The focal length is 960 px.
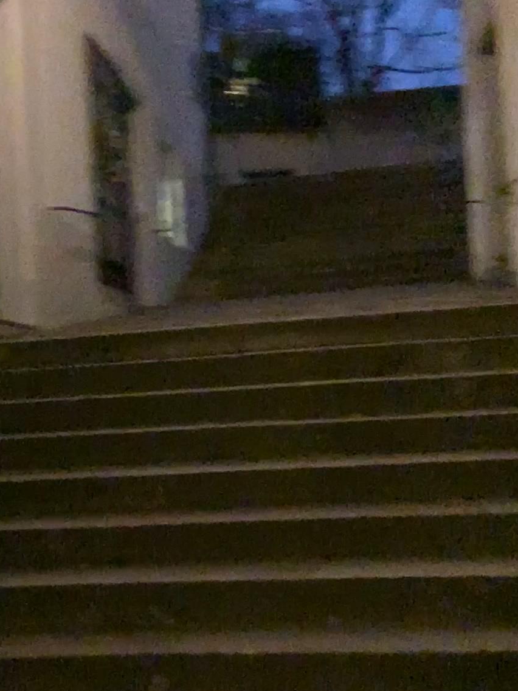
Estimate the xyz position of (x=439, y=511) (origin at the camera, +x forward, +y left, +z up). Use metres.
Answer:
(3.63, -0.68, -0.63)

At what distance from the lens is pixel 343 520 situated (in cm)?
365

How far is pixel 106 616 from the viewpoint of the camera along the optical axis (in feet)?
11.1

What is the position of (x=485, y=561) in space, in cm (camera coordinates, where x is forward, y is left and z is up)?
(331, -78, -75)

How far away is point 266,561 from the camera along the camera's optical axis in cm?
349

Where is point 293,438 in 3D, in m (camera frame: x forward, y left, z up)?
(4.30, -0.16, -0.42)

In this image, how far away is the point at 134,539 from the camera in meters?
3.69

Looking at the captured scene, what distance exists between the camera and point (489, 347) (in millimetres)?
4689

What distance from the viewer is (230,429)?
443 cm

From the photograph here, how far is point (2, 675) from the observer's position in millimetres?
3163

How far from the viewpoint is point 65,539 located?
375cm

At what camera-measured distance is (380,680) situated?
2905 mm
